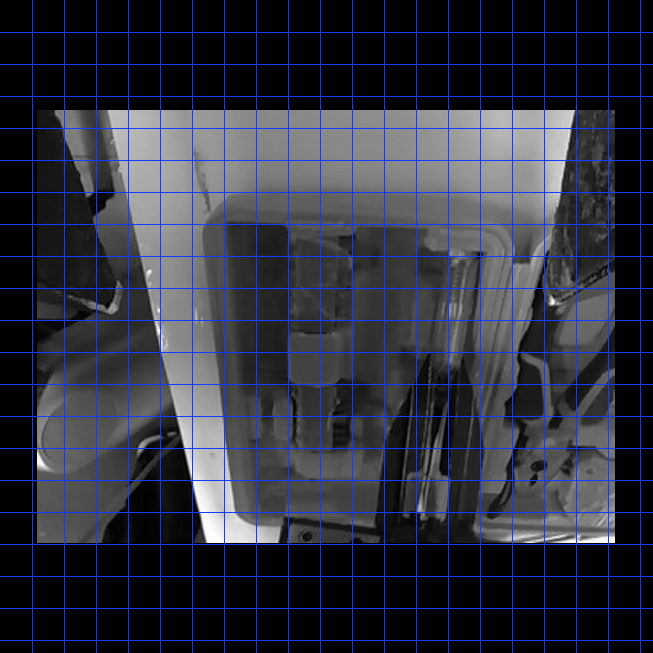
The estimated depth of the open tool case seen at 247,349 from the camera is 0.284 meters.
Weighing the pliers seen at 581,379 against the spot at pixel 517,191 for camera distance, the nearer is the spot at pixel 517,191.
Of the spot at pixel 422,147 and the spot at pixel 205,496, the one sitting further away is the spot at pixel 205,496.
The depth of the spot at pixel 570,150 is 0.087 meters.
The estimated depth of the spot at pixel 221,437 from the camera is 0.342 meters.
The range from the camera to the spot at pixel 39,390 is 0.419 meters.
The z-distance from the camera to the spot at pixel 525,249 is 0.255 meters.
